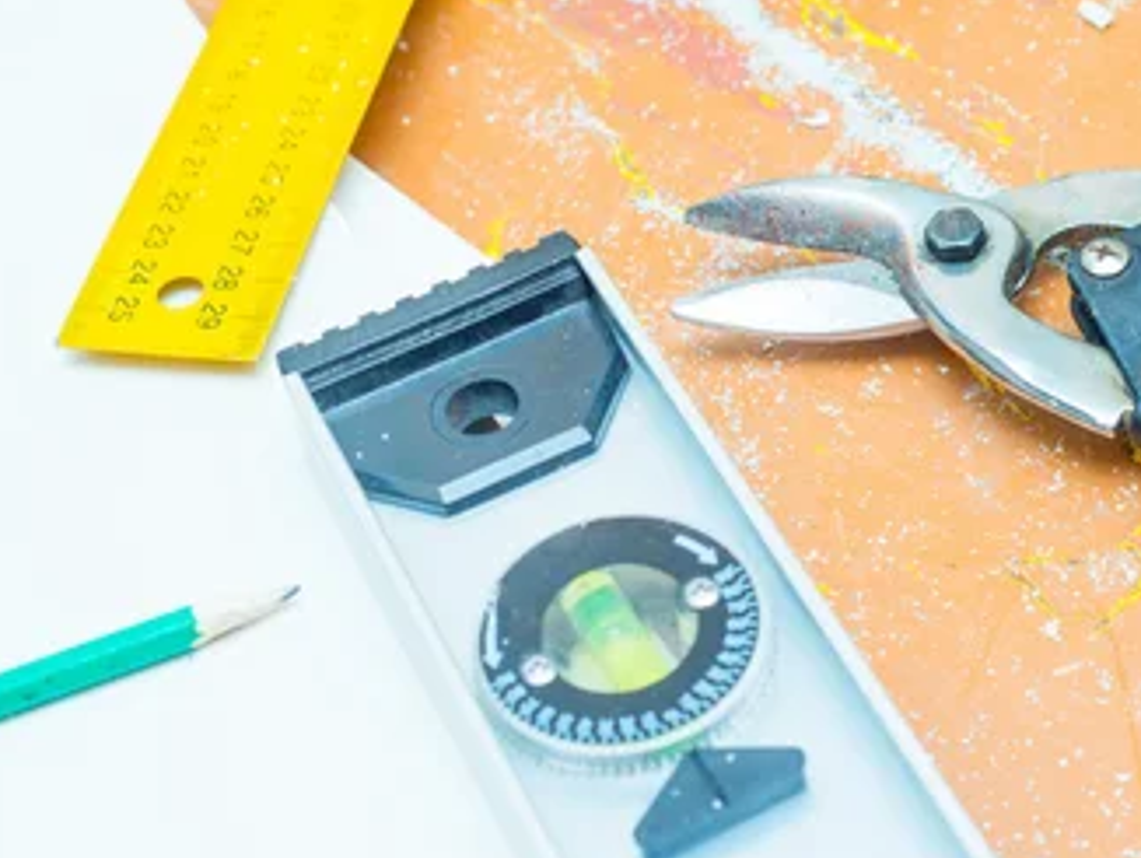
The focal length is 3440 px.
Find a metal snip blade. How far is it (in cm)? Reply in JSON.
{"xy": [824, 215], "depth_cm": 67.0}
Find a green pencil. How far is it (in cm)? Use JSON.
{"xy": [43, 681], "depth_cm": 63.7}
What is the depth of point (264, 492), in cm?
66.4
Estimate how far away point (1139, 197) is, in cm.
66.6
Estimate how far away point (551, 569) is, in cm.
62.1
